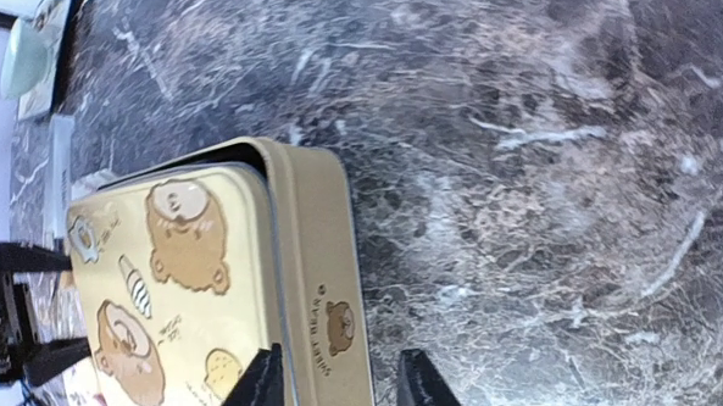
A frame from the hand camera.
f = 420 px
* **lateral correction for the lid (m; positive means right):** -0.08
* **forward gripper travel left to the lid (m):** 0.08
